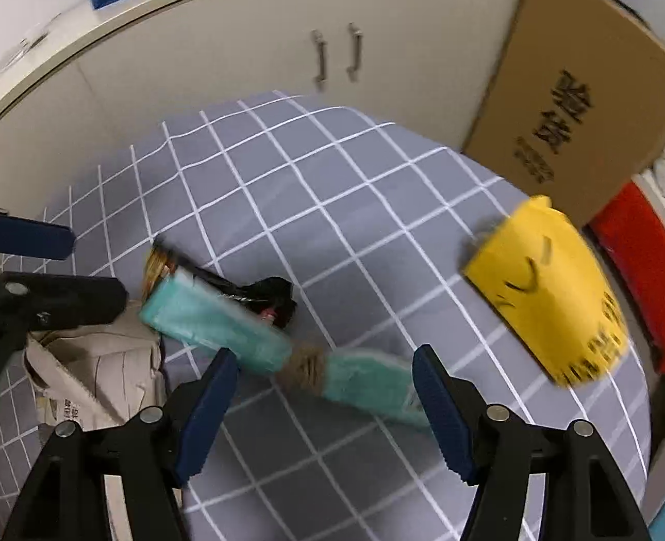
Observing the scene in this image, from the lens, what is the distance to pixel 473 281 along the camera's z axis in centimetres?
15.4

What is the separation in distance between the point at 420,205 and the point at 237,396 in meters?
0.144

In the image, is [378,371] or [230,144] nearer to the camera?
[378,371]

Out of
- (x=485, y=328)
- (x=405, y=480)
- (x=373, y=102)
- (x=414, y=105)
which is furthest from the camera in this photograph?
(x=414, y=105)

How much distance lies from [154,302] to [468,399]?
13.0 centimetres

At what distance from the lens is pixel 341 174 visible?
18.9 cm

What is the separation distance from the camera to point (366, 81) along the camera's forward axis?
21.54 inches

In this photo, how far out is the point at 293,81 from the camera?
47.1 cm

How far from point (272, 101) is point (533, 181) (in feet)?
2.693

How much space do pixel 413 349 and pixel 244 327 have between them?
0.080 metres

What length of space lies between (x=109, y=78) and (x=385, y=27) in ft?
1.503

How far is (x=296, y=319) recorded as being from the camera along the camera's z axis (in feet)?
0.508

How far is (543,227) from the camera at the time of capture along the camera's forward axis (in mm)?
119

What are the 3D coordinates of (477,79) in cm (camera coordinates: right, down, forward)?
(39.1, -51.1, 67.8)

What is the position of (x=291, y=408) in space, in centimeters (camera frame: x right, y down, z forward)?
(-1.9, 6.4, 13.8)

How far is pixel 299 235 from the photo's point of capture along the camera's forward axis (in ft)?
0.566

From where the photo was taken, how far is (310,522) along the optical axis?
115 millimetres

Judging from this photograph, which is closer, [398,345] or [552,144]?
[398,345]

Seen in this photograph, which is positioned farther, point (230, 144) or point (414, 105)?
point (414, 105)

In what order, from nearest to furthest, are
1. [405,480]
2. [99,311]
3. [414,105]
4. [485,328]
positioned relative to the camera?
[99,311]
[405,480]
[485,328]
[414,105]

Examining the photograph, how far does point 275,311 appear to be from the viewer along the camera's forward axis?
14.1 cm

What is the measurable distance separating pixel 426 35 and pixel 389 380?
0.652 metres

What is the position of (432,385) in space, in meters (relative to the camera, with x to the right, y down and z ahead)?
(0.032, 0.037, 0.094)
